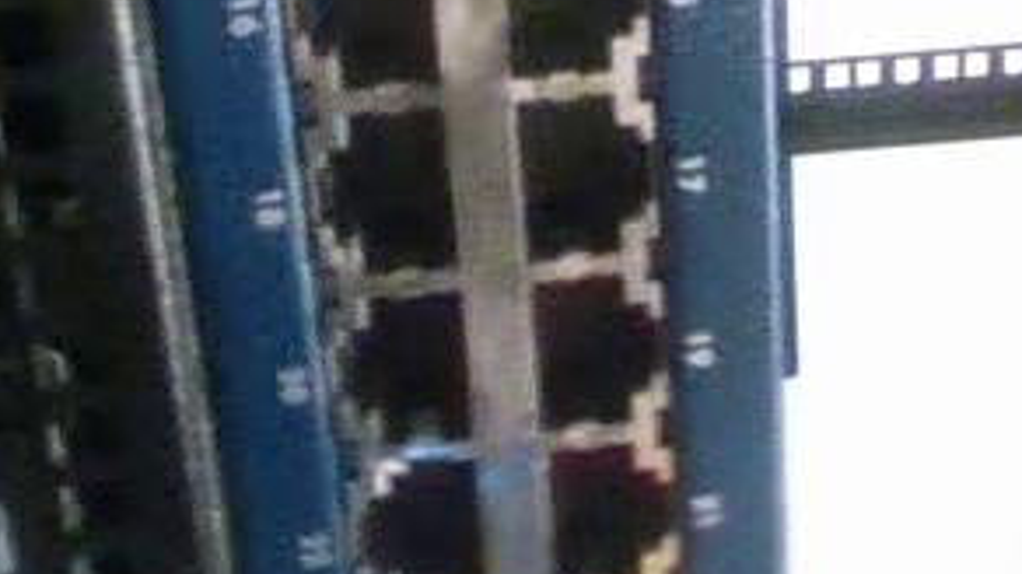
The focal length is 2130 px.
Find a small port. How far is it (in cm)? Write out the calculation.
Pixel: (586, 176)
Edge pixels: (579, 103), (593, 250)
Span in pixels = √((593 - 579)² + (250 - 103)²) = 148 px
Physical span ≈ 1.1 cm
Depth = focal length · physical span / span in pixels = 2130 · 1.1 / 148 = 15.8 cm
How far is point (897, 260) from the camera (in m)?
2.903
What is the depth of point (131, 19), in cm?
14.0
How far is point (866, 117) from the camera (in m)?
0.862
